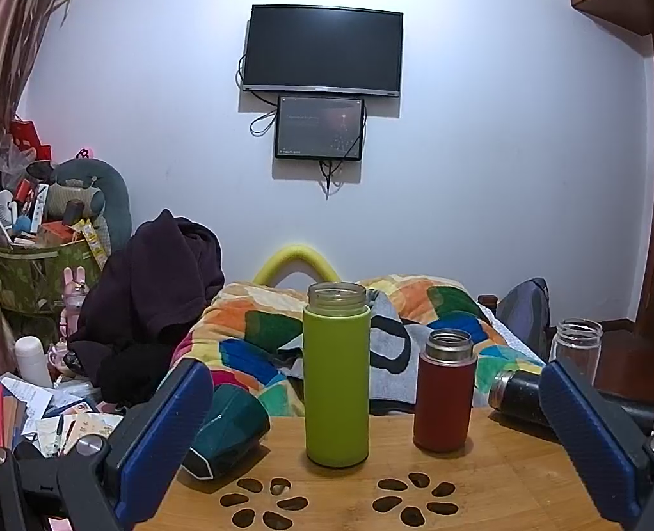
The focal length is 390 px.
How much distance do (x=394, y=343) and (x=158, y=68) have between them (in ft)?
5.87

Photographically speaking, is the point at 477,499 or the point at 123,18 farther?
the point at 123,18

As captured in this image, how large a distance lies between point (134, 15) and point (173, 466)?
2279mm

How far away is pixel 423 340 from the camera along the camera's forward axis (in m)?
0.73

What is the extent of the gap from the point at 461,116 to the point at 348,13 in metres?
0.77

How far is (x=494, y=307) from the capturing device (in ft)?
4.43

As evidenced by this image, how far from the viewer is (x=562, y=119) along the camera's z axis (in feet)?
5.93

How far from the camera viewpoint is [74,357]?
0.86 metres

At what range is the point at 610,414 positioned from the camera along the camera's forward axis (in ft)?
0.23

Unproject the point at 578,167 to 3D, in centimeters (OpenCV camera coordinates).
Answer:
(142.7, -56.2, 187.1)

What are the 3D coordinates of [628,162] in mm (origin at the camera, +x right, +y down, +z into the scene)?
(1873, -645, 1875)

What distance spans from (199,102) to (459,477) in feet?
6.18

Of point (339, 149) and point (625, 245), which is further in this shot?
point (625, 245)

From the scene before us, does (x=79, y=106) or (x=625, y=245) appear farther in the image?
(x=625, y=245)

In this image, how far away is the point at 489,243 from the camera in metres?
1.95

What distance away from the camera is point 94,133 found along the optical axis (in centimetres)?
173.2

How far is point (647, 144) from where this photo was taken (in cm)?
184.8
